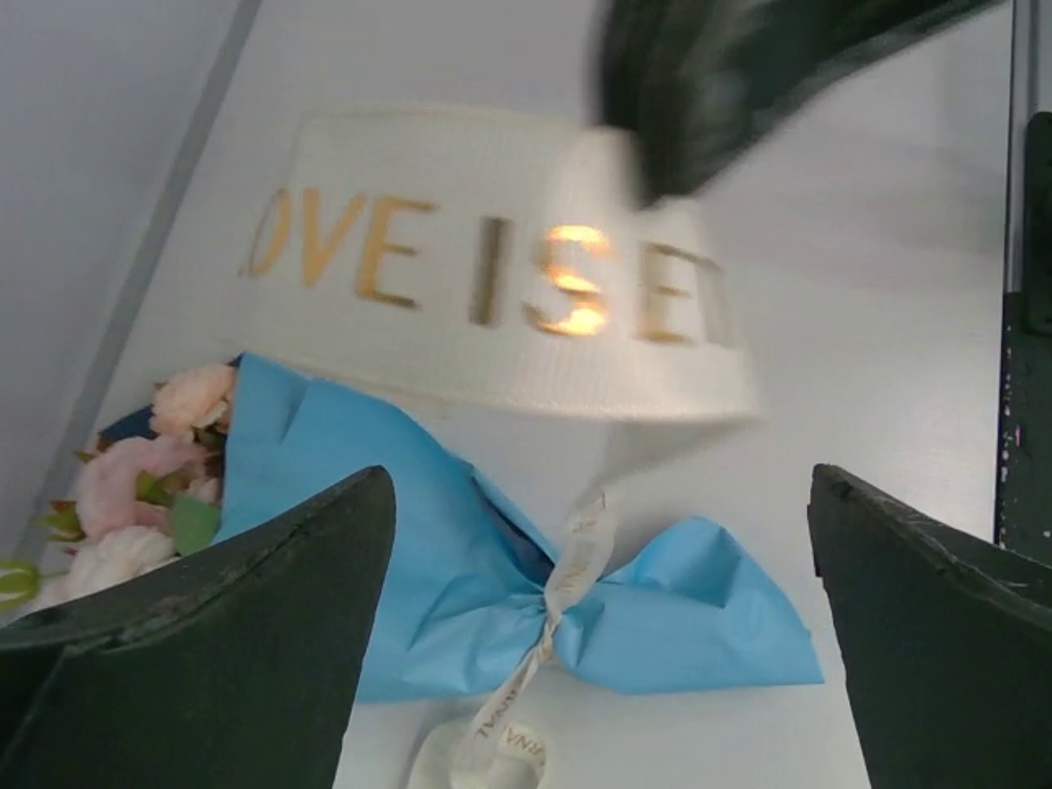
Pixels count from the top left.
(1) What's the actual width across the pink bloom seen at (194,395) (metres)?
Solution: around 0.053 metres
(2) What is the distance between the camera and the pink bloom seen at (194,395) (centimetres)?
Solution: around 50.2 centimetres
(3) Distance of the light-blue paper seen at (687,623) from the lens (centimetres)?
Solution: around 43.9 centimetres
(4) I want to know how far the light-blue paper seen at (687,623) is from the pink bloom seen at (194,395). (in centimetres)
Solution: around 37.9 centimetres
